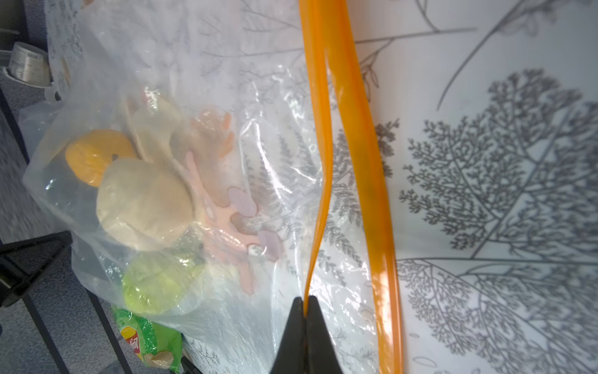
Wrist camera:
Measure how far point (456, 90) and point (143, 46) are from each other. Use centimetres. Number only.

24.6

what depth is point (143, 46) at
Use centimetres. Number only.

19.0

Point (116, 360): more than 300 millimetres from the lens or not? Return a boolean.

true

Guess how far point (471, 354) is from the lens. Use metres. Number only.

0.091

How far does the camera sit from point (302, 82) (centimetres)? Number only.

10.3

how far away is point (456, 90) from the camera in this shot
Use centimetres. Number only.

7.0

